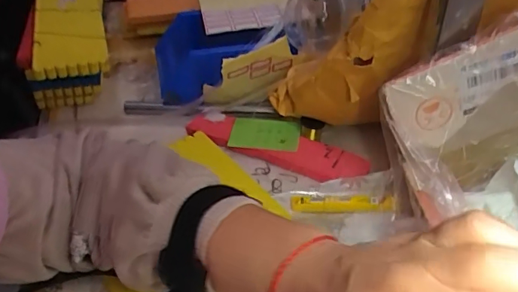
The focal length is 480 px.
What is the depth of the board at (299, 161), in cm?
51.9
